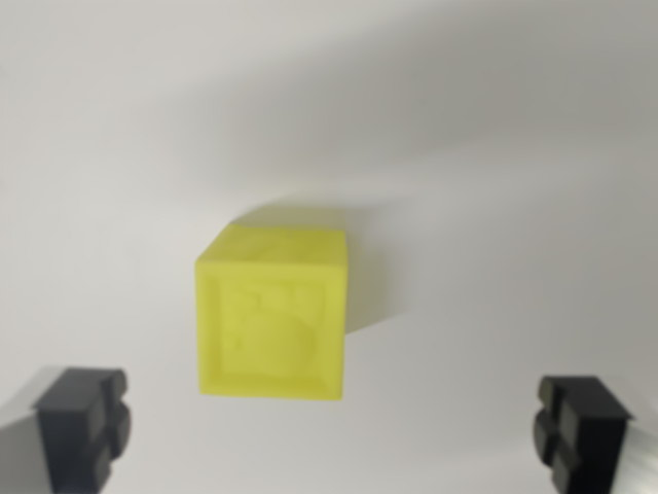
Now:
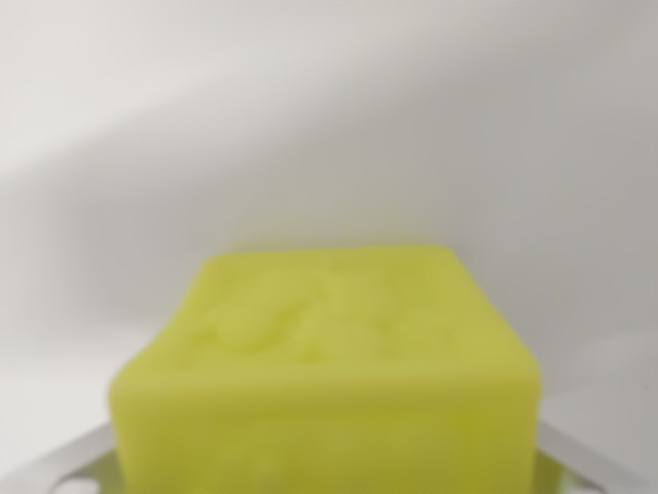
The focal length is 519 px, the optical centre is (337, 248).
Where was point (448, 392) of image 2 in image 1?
[315, 277]
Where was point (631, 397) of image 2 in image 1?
[437, 317]
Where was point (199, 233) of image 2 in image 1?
[222, 215]
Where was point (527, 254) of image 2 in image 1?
[384, 238]
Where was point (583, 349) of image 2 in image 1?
[412, 289]
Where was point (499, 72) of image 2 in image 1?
[370, 150]
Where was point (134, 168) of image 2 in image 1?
[193, 180]
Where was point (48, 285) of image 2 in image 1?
[143, 235]
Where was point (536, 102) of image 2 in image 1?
[387, 165]
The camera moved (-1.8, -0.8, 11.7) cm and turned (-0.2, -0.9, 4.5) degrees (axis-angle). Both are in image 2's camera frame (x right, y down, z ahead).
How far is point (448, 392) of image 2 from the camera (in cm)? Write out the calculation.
In image 1: (315, 277)
Lens distortion: small
Corrected for the turn = (315, 277) rotated by (0.2, 0.9, -4.5) degrees = (325, 276)
Shift in x = 325 - 448 = -123 px
Pixels from centre = 325 - 337 = -12 px
Depth = (focal length * move right - pixels from centre * move ahead) / shift = (519 * (-1.8) - (-12) * 11.7) / (-123) = (-934.2 - (-140.4)) / (-123) = -793.8 / (-123) = 6.5 cm
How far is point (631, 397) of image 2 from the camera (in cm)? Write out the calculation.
In image 1: (437, 317)
Lens distortion: small
Corrected for the turn = (437, 317) rotated by (0.2, 0.9, -4.5) degrees = (450, 307)
Shift in x = 450 - 631 = -181 px
Pixels from centre = 450 - 337 = 113 px
Depth = (focal length * move right - pixels from centre * move ahead) / shift = (519 * (-1.8) - 113 * 11.7) / (-181) = (-934.2 - 1322.1) / (-181) = -2256.3 / (-181) = 12.5 cm
